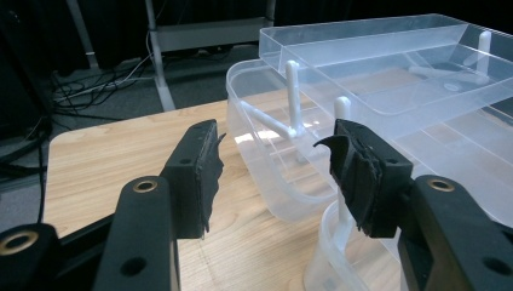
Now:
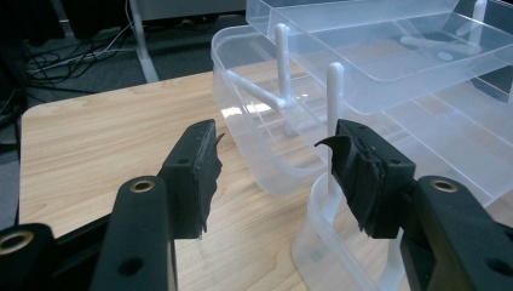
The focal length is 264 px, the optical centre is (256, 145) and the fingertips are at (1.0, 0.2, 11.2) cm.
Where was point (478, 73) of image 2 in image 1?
[488, 102]
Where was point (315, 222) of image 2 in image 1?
[326, 250]
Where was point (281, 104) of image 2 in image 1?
[292, 134]
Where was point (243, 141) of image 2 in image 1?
[256, 167]
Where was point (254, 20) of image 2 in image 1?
[266, 55]
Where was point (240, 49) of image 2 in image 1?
[253, 80]
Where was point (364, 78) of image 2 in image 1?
[370, 111]
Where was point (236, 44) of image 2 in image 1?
[249, 76]
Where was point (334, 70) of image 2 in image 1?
[341, 104]
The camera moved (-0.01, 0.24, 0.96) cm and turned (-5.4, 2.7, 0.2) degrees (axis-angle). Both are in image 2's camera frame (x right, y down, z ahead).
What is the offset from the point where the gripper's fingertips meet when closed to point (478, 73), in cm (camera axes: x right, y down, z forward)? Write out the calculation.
In image 1: (488, 102)
Lens distortion: small
With the camera's turn undone = (488, 102) rotated by (5.4, -2.7, -0.2) degrees = (471, 77)
Parallax in x = 471 - 478 = -7 px, too small to triangulate
Depth by eye ~ 19.6 cm
Right of the camera ~ 16.7 cm
Down from the camera ~ -5.4 cm
From the fingertips = (right, down, depth) - fingertips = (16.7, -5.4, 19.6) - (1.0, 0.2, 11.2) = (15.7, -5.6, 8.4) cm
If I closed now, would that point be between the fingertips? no
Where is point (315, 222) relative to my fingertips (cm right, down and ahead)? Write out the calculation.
In image 1: (326, 250)
Lens distortion: small
With the camera's turn undone = (326, 250) rotated by (5.4, -2.7, -0.2) degrees = (311, 221)
Parallax in x = 311 - 315 = -4 px, too small to triangulate
Depth by eye ~ 20.0 cm
Right of the camera = (x - centre x) * depth / focal length = (315 - 256) * 20.0 / 264 = 4.5 cm
Down from the camera = (y - centre y) * depth / focal length = (222 - 145) * 20.0 / 264 = 5.8 cm
From the fingertips = (right, down, depth) - fingertips = (4.5, 5.8, 20.0) - (1.0, 0.2, 11.2) = (3.5, 5.6, 8.8) cm
If I closed now, would that point be between the fingertips? no
